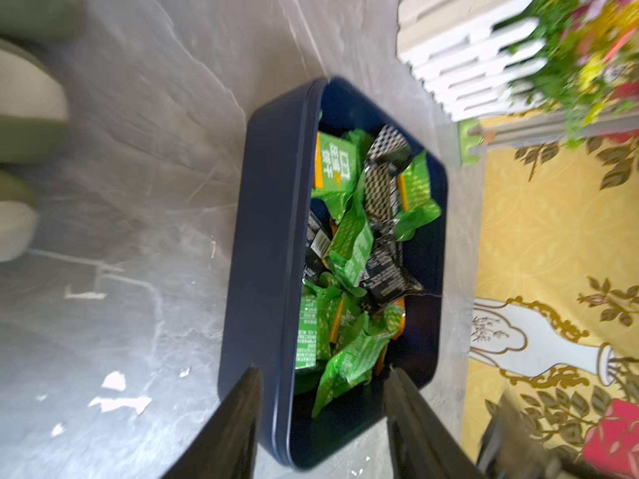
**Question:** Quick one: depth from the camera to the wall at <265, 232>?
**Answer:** 14.0 centimeters.

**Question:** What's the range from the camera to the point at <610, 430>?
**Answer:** 45.5 centimeters.

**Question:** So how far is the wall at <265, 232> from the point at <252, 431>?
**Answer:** 8.1 centimeters.

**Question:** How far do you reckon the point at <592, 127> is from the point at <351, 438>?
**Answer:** 71.1 centimeters.

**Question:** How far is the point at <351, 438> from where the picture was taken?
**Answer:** 15.4 centimeters.

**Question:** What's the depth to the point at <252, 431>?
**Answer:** 8.6 centimeters.

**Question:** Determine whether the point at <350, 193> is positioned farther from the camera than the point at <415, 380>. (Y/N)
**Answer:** N.

